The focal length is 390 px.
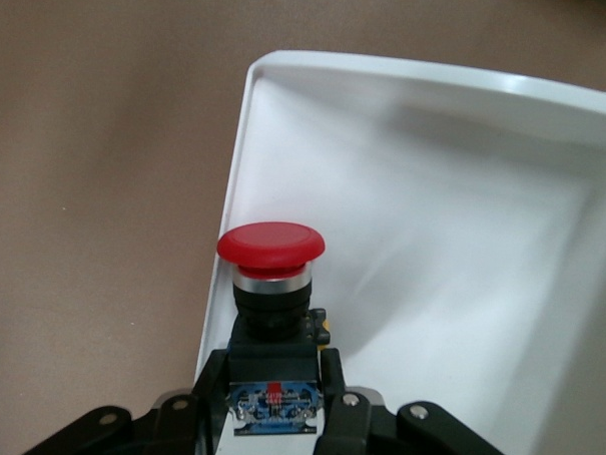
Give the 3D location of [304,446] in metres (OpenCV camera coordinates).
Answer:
(0.000, 0.100, 0.175)

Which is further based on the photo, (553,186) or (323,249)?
(553,186)

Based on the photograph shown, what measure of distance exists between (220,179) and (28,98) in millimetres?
150

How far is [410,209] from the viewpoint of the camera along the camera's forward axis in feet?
0.56

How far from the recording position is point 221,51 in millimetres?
277

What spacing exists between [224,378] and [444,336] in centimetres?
11.1

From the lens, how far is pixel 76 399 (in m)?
0.34

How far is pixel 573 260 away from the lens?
17.8 centimetres

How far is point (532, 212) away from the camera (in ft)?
0.58

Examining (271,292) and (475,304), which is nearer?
(271,292)

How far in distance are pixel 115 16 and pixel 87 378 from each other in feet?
0.97

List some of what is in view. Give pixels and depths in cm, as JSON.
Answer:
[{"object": "red cap", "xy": [271, 245], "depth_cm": 13.4}]

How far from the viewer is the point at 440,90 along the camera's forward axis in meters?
0.11

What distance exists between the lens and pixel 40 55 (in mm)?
273

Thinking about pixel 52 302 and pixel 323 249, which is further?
pixel 52 302

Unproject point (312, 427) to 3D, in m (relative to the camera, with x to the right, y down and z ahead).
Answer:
(0.003, 0.075, 0.144)

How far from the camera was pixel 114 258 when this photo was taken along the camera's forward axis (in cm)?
31.1

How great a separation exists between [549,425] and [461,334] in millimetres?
65
